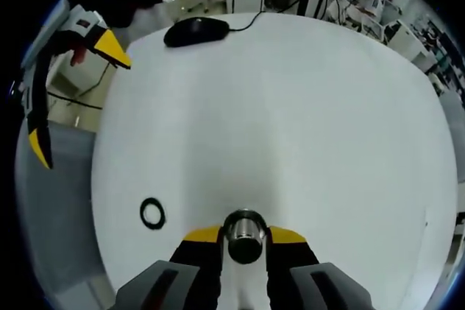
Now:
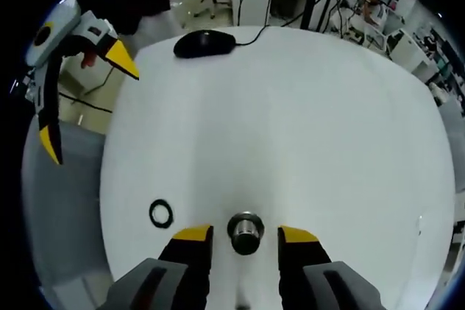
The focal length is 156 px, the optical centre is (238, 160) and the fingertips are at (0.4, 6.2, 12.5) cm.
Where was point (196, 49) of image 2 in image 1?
[188, 36]
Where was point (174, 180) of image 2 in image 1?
[166, 176]
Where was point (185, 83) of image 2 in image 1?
[177, 71]
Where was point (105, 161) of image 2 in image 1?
[96, 160]
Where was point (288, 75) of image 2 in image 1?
[286, 59]
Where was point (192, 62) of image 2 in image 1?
[185, 50]
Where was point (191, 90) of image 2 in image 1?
[183, 78]
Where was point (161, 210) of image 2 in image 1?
[152, 209]
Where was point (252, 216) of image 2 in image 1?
[252, 214]
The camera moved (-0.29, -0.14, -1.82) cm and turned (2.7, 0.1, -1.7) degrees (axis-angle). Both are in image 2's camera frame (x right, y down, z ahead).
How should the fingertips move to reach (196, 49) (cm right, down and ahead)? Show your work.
Same point in image 1: (188, 36)
Lens distortion: too large to triangulate
Estimated depth ≈ 20.4 cm
Right of the camera ≈ -7.0 cm
Down from the camera ≈ -18.3 cm
Offset = (right, down, depth) − fingertips = (-7.0, -18.3, 20.4) − (0.4, 6.2, 12.5) = (-7.4, -24.5, 7.9) cm
Is that point where the fingertips would close? no
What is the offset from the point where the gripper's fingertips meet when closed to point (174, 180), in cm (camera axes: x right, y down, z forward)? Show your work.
Same point in image 1: (166, 176)
Lens distortion: small
With the camera's turn undone = (166, 176) rotated by (-2.7, -0.1, 1.7) degrees = (165, 181)
Parallax in x = 165 − 174 = -9 px, too small to triangulate
Estimated depth ≈ 17.0 cm
Right of the camera ≈ -7.4 cm
Down from the camera ≈ 2.3 cm
Offset = (right, down, depth) − fingertips = (-7.4, 2.3, 17.0) − (0.4, 6.2, 12.5) = (-7.8, -3.9, 4.5) cm
Is that point where the fingertips would close? no
